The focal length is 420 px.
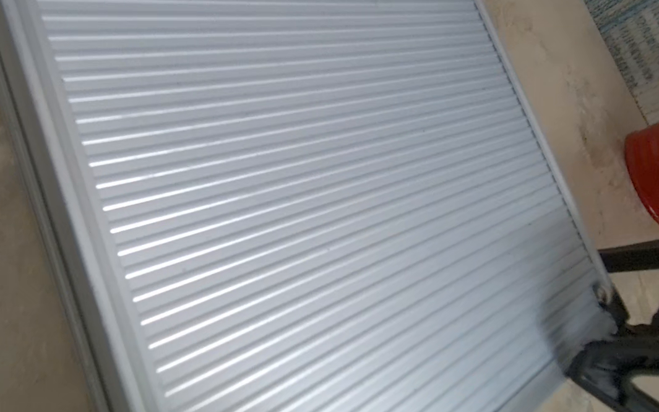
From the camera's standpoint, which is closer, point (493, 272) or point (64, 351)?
point (64, 351)

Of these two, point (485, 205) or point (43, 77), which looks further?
point (485, 205)

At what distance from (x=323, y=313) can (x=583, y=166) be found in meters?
0.331

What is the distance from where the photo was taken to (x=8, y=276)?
0.113m

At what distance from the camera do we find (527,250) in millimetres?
175

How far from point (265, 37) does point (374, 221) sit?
0.060 metres

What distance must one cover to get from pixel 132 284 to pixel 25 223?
75mm

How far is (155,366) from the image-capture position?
0.249 feet

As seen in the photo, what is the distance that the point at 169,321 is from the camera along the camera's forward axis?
0.266 feet

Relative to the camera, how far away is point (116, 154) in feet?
0.284

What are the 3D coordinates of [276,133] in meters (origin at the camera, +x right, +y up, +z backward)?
(-0.016, 0.019, -0.118)

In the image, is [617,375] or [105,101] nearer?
[105,101]

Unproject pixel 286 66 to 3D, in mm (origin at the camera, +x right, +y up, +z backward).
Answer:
(-14, 38, -128)

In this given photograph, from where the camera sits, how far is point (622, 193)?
0.404 metres

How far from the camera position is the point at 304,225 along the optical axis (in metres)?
0.113

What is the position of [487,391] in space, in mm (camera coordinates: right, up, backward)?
(47, -54, -136)

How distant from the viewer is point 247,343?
3.58 inches

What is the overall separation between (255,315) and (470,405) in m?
0.074

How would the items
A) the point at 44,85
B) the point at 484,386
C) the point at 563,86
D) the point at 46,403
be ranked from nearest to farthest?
the point at 44,85 < the point at 46,403 < the point at 484,386 < the point at 563,86

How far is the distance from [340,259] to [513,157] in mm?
107

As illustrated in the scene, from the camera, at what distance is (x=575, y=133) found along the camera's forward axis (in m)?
0.383

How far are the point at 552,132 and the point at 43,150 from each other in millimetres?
360

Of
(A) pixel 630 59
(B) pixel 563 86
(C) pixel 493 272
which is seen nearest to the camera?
(C) pixel 493 272
